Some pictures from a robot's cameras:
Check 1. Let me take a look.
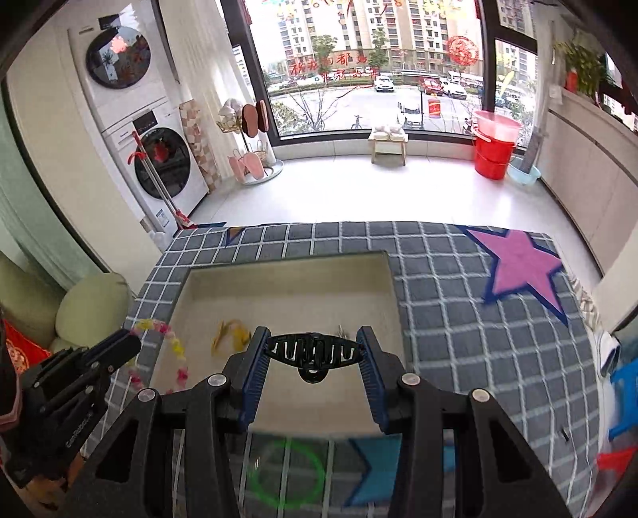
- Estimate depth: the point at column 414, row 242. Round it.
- 0.34m, roughly.
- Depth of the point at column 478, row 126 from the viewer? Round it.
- It's roughly 1.18m from the lens.
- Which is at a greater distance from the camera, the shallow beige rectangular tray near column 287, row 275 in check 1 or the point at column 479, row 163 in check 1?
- That would be the point at column 479, row 163 in check 1.
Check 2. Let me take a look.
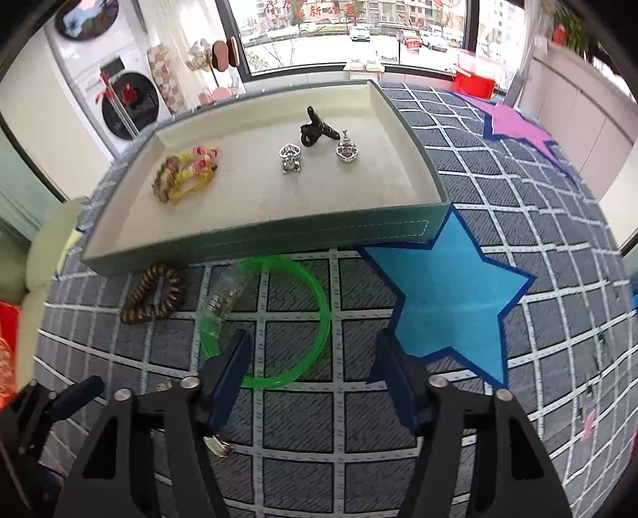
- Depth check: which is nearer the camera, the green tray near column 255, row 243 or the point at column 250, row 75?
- Going with the green tray near column 255, row 243.
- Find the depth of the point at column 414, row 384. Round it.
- 0.07m.
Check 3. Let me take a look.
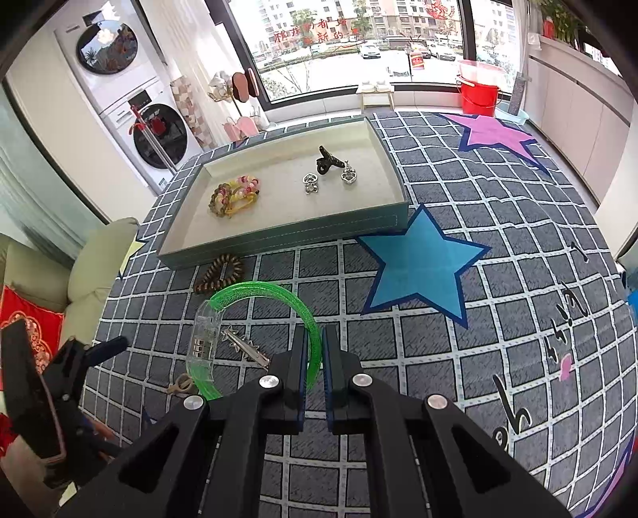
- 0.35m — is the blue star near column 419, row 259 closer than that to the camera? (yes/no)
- yes
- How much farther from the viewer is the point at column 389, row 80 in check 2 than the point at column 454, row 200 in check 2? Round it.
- 1.17m farther.
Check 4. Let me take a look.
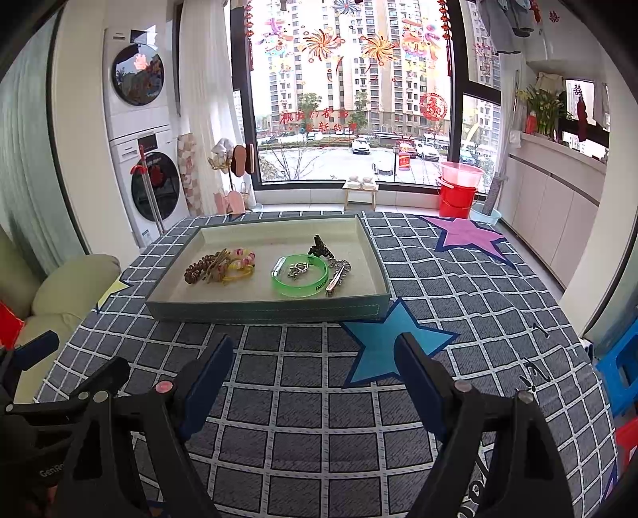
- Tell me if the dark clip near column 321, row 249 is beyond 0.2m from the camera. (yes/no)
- yes
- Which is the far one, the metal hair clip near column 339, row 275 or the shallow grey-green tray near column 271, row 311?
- The metal hair clip sits farther back.
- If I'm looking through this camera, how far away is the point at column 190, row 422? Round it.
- Estimated at 0.06m.
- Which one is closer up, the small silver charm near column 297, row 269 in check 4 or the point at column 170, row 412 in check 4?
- Going with the point at column 170, row 412 in check 4.
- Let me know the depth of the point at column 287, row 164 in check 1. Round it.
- It's 1.84m away.
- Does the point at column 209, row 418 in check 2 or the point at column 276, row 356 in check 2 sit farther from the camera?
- I think the point at column 276, row 356 in check 2.
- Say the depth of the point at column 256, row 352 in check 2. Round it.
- 0.13m.
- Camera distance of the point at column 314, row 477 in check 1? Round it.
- The camera is 0.17m from the point at column 314, row 477 in check 1.
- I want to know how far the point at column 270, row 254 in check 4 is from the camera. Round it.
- It's about 0.38m away.
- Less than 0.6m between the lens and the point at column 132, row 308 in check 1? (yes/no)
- yes
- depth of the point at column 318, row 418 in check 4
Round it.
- It's 0.17m away.
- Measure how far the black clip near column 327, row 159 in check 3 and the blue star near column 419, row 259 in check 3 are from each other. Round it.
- roughly 0.17m
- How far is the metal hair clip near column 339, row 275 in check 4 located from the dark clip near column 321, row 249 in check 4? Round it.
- I'd say 0.06m.
